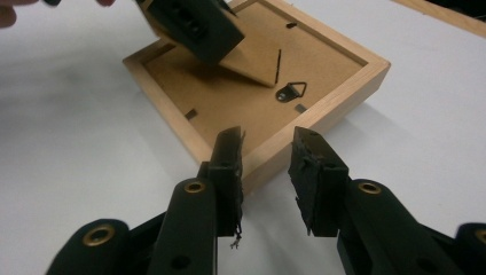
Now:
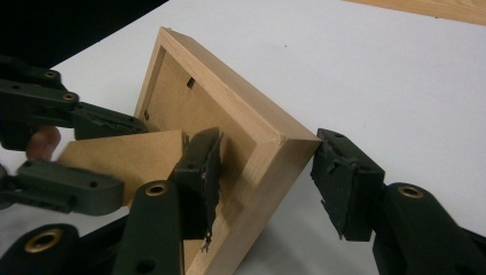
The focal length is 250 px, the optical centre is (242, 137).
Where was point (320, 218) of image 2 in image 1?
hidden
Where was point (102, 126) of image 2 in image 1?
moved
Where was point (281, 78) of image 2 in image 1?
hidden
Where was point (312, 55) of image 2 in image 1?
[317, 17]
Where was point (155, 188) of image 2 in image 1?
on the gripper
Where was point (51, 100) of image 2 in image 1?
moved
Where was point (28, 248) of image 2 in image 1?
on the gripper
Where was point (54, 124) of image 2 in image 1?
moved
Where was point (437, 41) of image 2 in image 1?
[424, 31]
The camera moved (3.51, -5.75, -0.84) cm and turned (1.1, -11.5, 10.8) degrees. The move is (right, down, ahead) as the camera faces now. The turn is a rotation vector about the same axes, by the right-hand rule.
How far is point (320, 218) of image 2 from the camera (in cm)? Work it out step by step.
Same point in image 1: hidden, so can't triangulate
Estimated depth ~ 16.0 cm
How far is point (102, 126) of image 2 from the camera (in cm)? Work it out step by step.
Same point in image 1: it moved, so can't triangulate
Estimated depth ~ 13.6 cm
